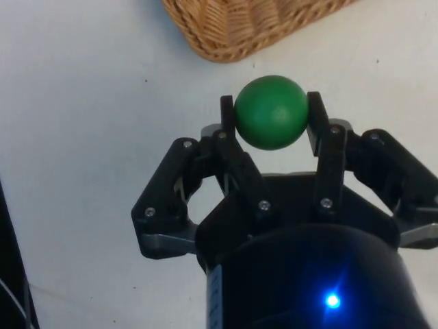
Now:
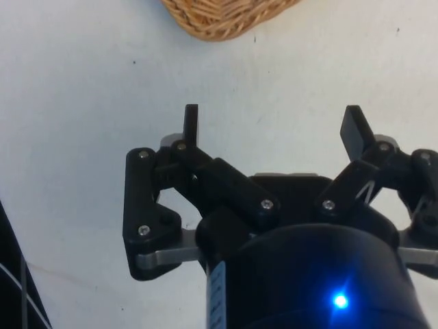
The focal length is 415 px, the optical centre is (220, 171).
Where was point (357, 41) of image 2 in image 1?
[344, 69]
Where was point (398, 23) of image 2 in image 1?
[377, 53]
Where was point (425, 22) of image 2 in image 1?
[402, 55]
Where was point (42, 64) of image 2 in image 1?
[61, 81]
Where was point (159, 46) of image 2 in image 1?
[168, 68]
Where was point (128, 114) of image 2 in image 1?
[136, 128]
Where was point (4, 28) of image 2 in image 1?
[29, 46]
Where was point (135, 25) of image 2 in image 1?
[148, 49]
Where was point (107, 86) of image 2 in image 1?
[119, 103]
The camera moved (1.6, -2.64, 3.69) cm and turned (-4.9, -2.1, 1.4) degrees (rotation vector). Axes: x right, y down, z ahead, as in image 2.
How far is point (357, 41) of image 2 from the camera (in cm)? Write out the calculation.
Match in image 1: (344, 69)
Lens distortion: small
Corrected for the turn = (344, 69) rotated by (4.9, 2.1, -1.4) degrees = (361, 26)
Shift in y = 26 - 41 = -15 px
Pixels from centre = 26 - 171 = -145 px
Depth = (focal length * move down - pixels from centre * move ahead) / shift = (415 * (-2.64) - (-145) * 3.69) / (-15) = (-1095.6 - (-535.05)) / (-15) = -560.55 / (-15) = 37.4 cm
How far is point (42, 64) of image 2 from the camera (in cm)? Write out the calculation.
Match in image 1: (61, 81)
Lens distortion: small
Corrected for the turn = (61, 81) rotated by (4.9, 2.1, -1.4) degrees = (72, 48)
Shift in x = 72 - 42 = 30 px
Pixels from centre = 72 - 220 = -148 px
Depth = (focal length * move right - pixels from centre * move ahead) / shift = (415 * 1.6 - (-148) * 3.69) / 30 = (664 - (-546.12)) / 30 = 1210.12 / 30 = 40.3 cm
